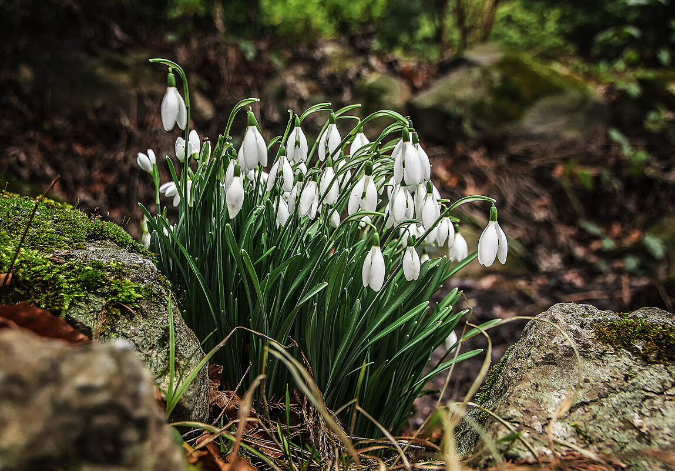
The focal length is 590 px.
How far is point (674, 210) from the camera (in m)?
0.82
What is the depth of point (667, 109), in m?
0.90
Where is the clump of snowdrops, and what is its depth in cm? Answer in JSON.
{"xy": [313, 254], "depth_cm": 29.8}
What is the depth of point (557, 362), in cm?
27.5
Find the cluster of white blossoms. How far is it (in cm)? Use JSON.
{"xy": [336, 189], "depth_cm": 30.7}
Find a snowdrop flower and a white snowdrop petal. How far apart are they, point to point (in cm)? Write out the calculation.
Snowdrop flower: pixel (252, 147), depth ≈ 28.2 cm
White snowdrop petal: pixel (488, 244), depth ≈ 29.0 cm
Offset in the image plane ≈ 12.3 cm
Depth offset = 29.0 - 28.2 = 0.8 cm
Straight-line distance = √(offset in the image plane² + depth offset²) = √(12.3² + 0.8²) = 12.3 cm
